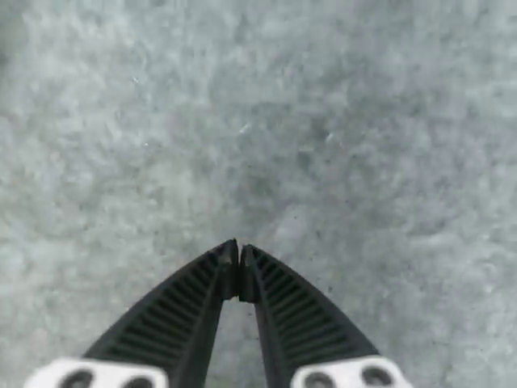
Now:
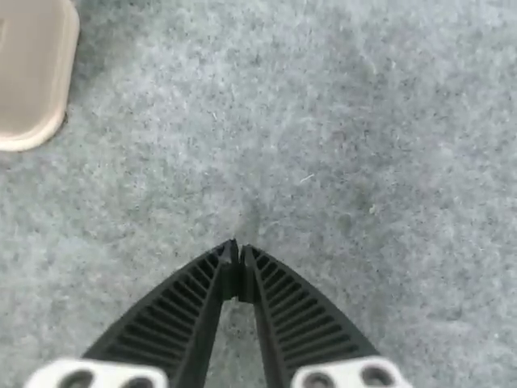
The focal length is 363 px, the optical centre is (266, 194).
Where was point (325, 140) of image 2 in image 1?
[262, 72]
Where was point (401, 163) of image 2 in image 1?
[355, 76]
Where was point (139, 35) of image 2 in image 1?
[26, 10]
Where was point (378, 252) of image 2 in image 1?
[344, 183]
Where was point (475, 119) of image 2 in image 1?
out of view
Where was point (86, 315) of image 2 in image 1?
[78, 304]
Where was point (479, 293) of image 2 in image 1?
[463, 198]
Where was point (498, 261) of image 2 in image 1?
[484, 159]
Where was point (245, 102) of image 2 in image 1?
[162, 52]
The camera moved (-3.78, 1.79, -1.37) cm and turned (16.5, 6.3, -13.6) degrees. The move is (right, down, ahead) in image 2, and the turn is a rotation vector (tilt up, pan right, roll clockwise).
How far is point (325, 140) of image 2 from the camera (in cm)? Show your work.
Match in image 1: (262, 72)
Lens distortion: small
With the camera's turn undone = (262, 72) rotated by (-16.5, -6.3, 13.6) degrees = (239, 177)
Disparity in x = 239 − 325 = -86 px
Pixels from centre = 239 − 266 = -27 px
Depth = (focal length × move right − pixels from centre × move ahead) / disparity = (363 × (-3.78) − (-27) × (-1.37)) / (-86) = (-1372.14 − 36.99) / (-86) = -1409.13 / (-86) = 16.4 cm
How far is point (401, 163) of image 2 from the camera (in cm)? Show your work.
Match in image 1: (355, 76)
Lens distortion: small
With the camera's turn undone = (355, 76) rotated by (-16.5, -6.3, 13.6) degrees = (323, 203)
Disparity in x = 323 − 401 = -78 px
Pixels from centre = 323 − 266 = 57 px
Depth = (focal length × move right − pixels from centre × move ahead) / disparity = (363 × (-3.78) − 57 × (-1.37)) / (-78) = (-1372.14 − (-78.09)) / (-78) = -1294.05 / (-78) = 16.6 cm
